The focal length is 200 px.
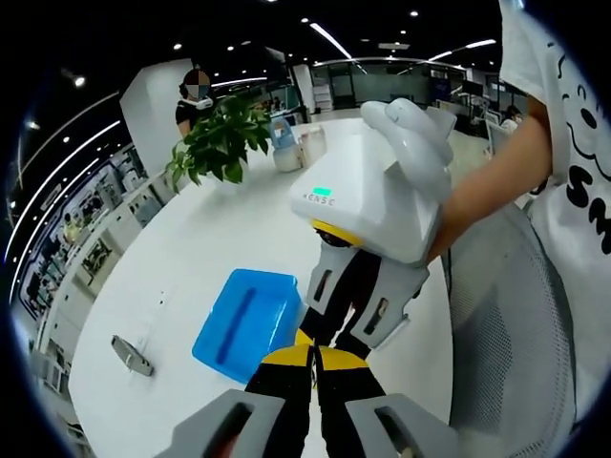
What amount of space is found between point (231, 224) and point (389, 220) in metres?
0.530

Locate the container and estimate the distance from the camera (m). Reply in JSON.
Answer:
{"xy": [246, 323], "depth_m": 0.303}

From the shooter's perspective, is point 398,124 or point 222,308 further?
point 222,308

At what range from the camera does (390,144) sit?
0.234ft

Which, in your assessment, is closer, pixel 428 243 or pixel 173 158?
pixel 428 243

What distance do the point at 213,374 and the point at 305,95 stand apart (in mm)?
6298

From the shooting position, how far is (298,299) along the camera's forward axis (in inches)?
12.26

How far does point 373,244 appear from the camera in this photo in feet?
0.276

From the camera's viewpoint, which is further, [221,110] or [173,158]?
[173,158]

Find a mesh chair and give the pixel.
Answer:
[516,325]

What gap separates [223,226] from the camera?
531 mm

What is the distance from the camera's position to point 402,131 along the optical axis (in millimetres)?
63

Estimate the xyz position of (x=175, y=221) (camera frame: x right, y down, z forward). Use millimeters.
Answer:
(-560, -101, 651)

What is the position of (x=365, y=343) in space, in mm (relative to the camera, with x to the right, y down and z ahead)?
(33, 64, 122)

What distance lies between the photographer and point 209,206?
0.653m

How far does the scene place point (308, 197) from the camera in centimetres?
8.6

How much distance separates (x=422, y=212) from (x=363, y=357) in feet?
0.343

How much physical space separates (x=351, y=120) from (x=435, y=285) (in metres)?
1.397

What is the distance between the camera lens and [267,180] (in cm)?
68.7
